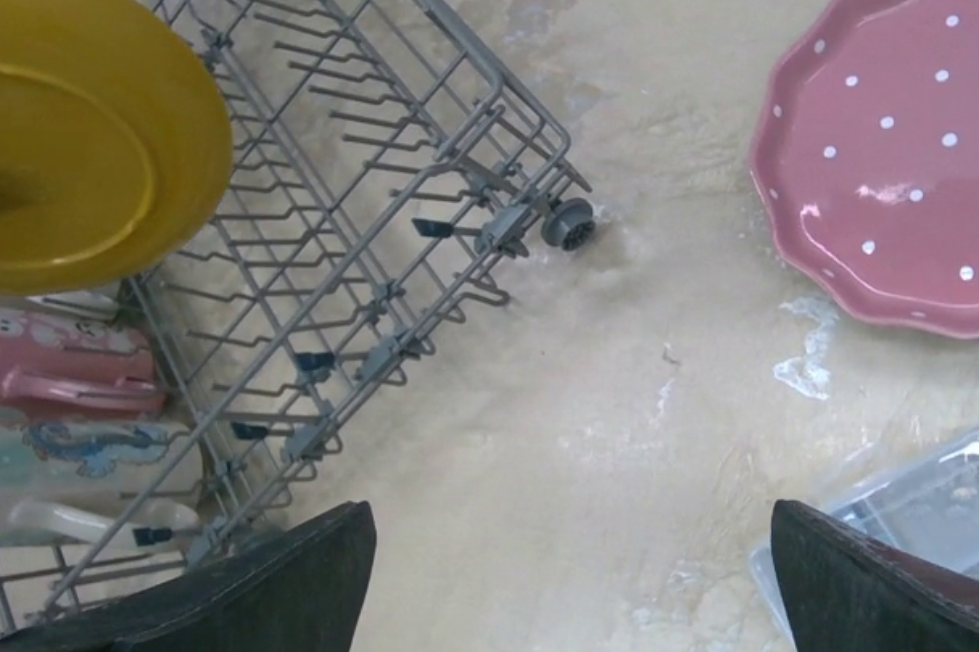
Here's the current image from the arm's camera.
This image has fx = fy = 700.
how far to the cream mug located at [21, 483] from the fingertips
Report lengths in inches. My estimate: 17 inches.
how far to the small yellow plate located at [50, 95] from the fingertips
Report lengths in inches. My estimate: 9 inches.
